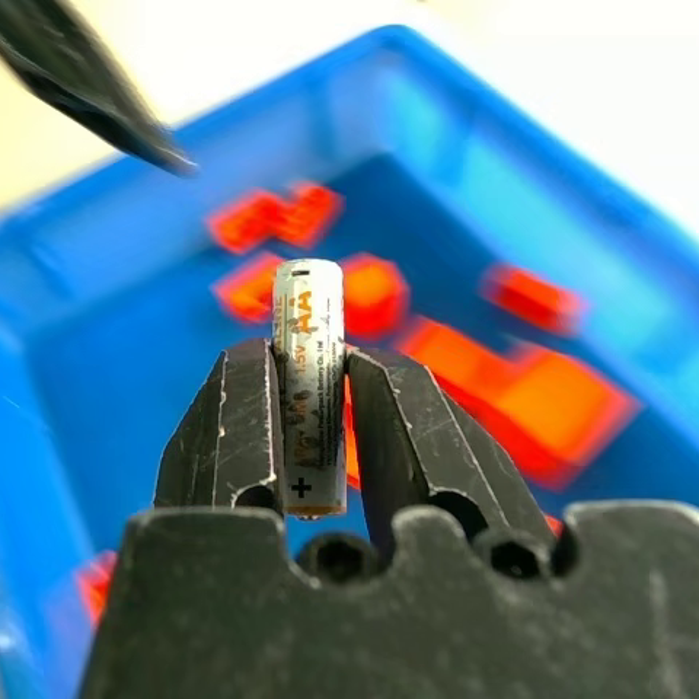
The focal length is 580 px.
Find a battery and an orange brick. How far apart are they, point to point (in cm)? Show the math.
Battery: at (307, 284), depth: about 10.6 cm
Orange brick: at (374, 284), depth: about 21.5 cm
Difference in the image plane: about 3.4 cm
Depth difference = 21.5 - 10.6 = 10.9 cm
Straight-line distance = sqrt(difference in the image plane^2 + depth difference^2) = sqrt(3.4^2 + 10.9^2) = 11.4 cm
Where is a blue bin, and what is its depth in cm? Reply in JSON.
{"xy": [70, 326], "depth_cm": 27.2}
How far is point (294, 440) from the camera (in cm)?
10.4
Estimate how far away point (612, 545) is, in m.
0.055
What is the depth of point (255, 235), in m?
0.271
